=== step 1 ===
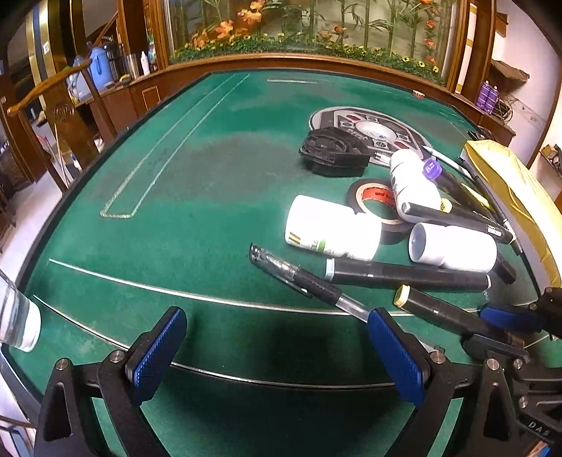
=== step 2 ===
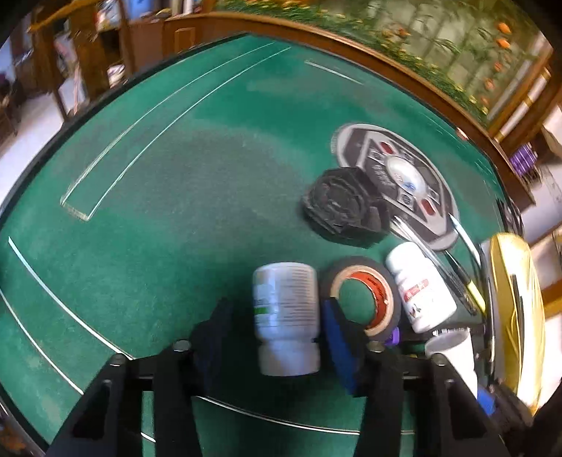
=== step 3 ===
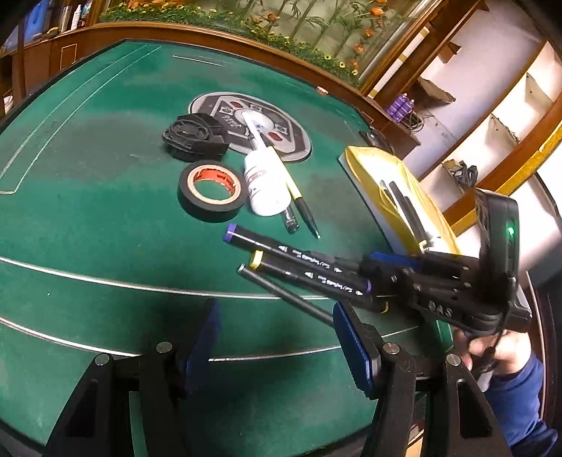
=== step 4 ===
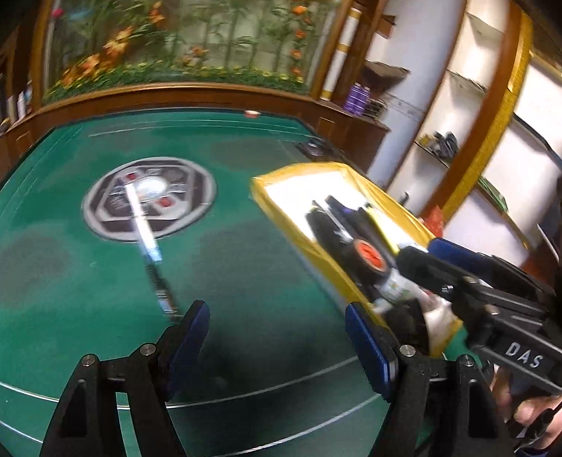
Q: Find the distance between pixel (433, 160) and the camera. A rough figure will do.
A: About 43 inches
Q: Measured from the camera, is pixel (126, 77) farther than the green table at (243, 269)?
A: Yes
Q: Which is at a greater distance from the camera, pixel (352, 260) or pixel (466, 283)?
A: Pixel (352, 260)
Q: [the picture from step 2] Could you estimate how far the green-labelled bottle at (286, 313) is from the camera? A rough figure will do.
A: About 4 inches
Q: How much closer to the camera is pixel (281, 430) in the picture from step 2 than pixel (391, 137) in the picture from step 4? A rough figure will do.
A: 53 inches
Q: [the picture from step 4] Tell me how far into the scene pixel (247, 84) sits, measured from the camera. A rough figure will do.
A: About 44 inches
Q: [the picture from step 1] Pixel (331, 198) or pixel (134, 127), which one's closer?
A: Pixel (331, 198)
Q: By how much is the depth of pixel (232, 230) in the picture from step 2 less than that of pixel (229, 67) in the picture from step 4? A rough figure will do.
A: 35 inches
